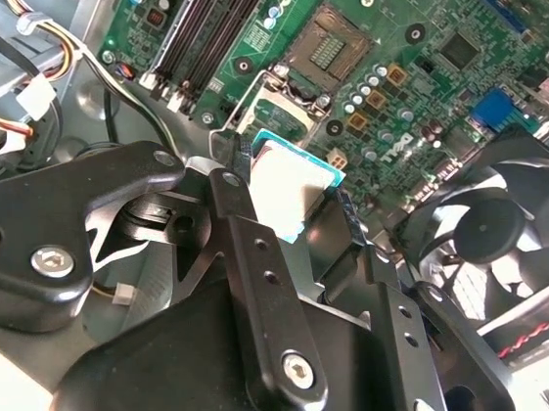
Comparing the black fan with the socket, the object at greater depth is the socket.
The socket is approximately 0.040 m in width.
The distance of the black fan at pixel (492, 229) from the cpu at pixel (292, 184) is about 0.111 m.
